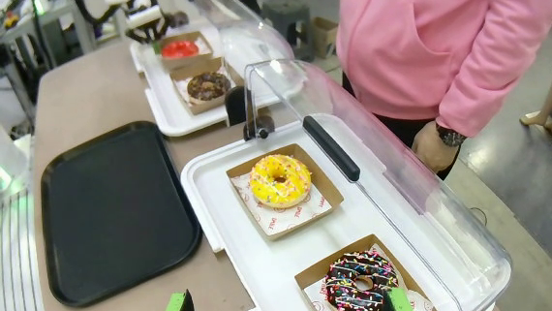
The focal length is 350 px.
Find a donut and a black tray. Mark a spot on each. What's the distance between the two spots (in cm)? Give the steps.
Donut: pixel (281, 182), depth ≈ 54.2 cm
Black tray: pixel (121, 223), depth ≈ 50.8 cm
Gap across the image ≈ 26.7 cm
Depth gap = 54.2 - 50.8 = 3.4 cm
Straight-line distance = sqrt(gap across the image^2 + depth gap^2) = sqrt(26.7^2 + 3.4^2) = 26.9 cm
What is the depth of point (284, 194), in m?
0.515
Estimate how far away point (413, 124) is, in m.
0.664
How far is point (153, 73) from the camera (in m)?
0.766
